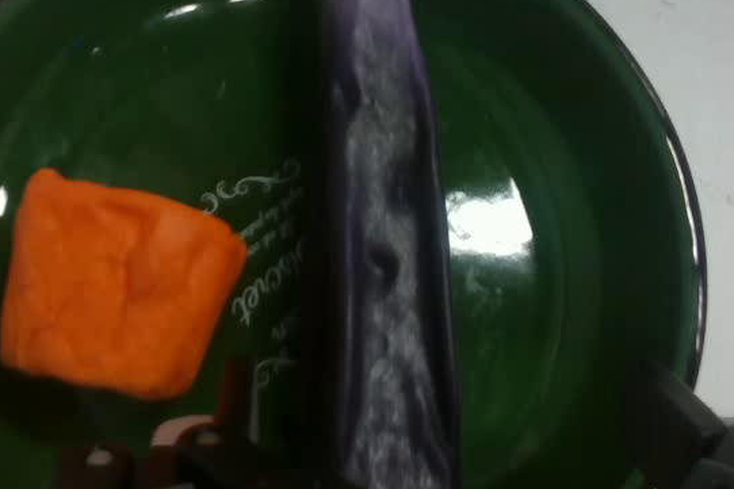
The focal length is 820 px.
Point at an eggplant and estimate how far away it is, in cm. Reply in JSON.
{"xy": [385, 258], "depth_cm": 20.6}
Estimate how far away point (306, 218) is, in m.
0.25
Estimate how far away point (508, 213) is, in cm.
25.7
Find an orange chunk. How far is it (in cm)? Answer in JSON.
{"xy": [119, 298], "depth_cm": 19.0}
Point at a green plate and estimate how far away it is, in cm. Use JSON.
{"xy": [570, 95], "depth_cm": 25.4}
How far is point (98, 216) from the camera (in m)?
0.19
